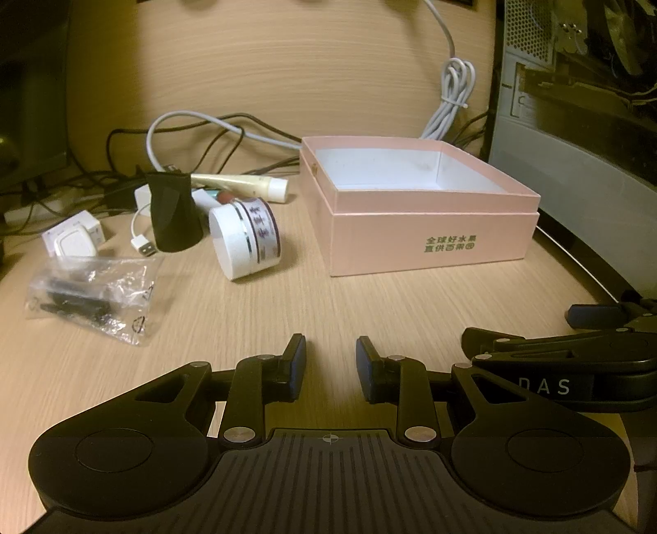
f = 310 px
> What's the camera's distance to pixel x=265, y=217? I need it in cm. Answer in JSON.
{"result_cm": 20.9}
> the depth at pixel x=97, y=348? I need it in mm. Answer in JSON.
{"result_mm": 165}
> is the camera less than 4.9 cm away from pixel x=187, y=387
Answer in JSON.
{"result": false}
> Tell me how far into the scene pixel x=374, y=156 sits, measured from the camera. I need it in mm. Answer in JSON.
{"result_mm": 380}
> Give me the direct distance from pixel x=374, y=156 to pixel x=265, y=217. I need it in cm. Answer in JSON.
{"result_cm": 23.1}
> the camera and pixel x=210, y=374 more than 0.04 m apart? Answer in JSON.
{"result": true}
